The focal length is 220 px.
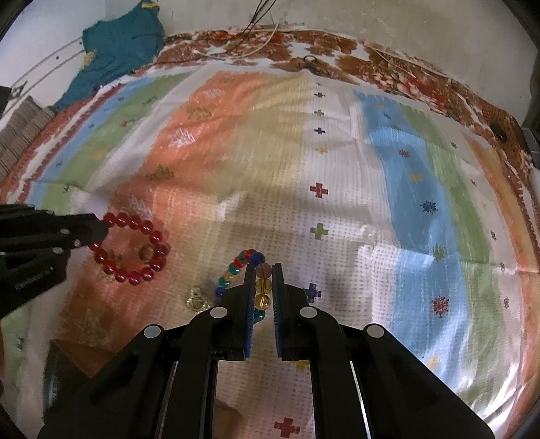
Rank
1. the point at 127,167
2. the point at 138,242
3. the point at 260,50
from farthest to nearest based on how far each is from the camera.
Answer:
1. the point at 260,50
2. the point at 127,167
3. the point at 138,242

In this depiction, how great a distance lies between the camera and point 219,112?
0.303 m

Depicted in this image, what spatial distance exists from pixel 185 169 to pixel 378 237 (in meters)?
0.222

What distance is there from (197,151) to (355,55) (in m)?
0.605

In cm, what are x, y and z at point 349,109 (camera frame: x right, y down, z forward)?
(14.1, -19.5, 32.7)

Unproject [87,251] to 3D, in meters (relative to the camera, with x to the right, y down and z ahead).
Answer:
(-0.198, 0.035, 0.168)

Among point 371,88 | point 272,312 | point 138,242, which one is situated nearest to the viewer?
point 272,312

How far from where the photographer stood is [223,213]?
0.202m

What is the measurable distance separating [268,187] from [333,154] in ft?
0.328

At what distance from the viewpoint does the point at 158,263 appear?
174mm

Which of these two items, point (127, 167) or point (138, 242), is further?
point (127, 167)

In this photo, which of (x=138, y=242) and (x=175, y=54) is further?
(x=175, y=54)

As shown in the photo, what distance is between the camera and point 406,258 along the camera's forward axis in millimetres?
175

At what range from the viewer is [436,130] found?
343 millimetres

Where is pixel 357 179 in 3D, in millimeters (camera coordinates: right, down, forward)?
(102, -46, 231)

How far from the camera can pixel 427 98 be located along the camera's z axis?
43.2 cm

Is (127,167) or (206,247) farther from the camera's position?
(127,167)

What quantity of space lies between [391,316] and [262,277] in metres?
0.126

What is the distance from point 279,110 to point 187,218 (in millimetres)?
224

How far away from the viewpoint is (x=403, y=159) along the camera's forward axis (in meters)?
0.265

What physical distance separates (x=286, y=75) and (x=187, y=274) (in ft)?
1.462

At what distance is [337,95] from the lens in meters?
0.352

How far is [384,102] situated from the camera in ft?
1.215
